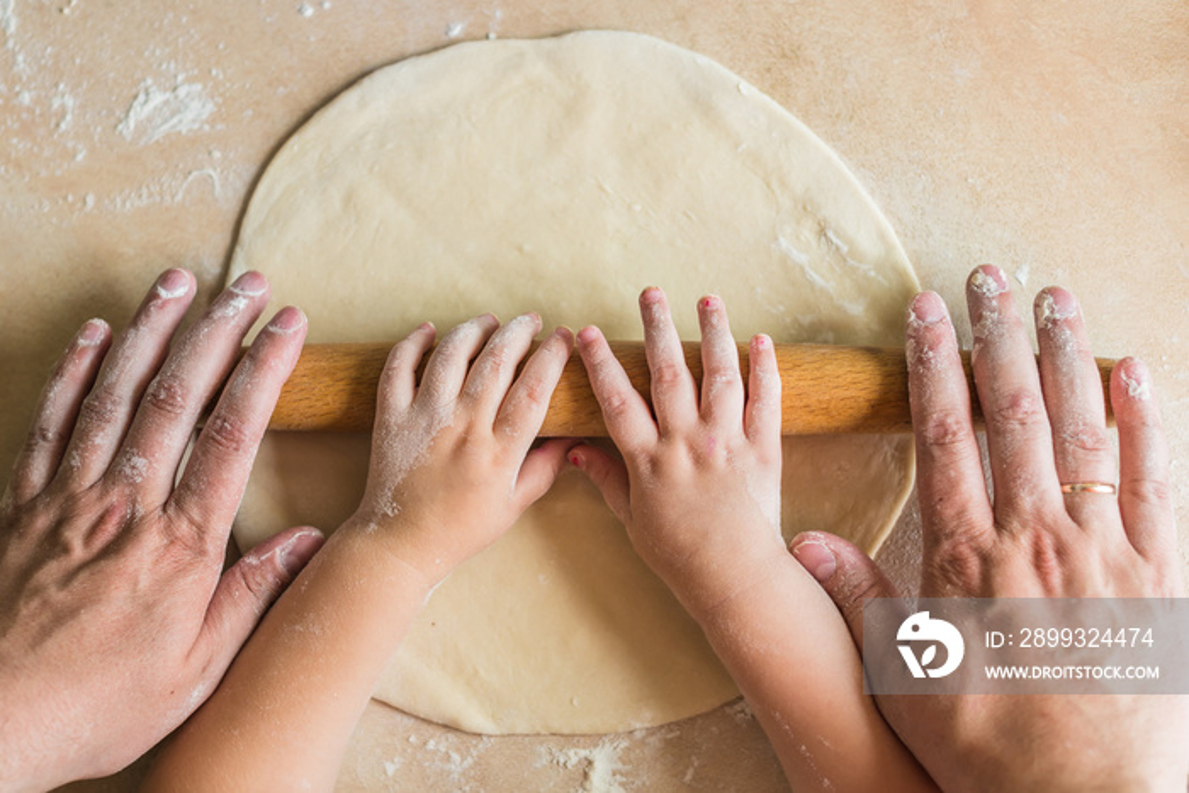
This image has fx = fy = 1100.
What's the minimum gripper opening that fits around the wooden rolling pin at (x=574, y=410)? Answer: around 1.2 inches
Range to the wooden rolling pin at (x=574, y=410)? Answer: around 14.4 inches
Using depth, how far is the rolled dough at (x=576, y=255) from the wooden rolling pin at (x=574, y=410)? Answer: around 2.4 inches
Confirm or deny: the rolled dough is wider than 15 inches. (yes/no) Answer: no
what depth is the rolled dough at Answer: around 15.4 inches
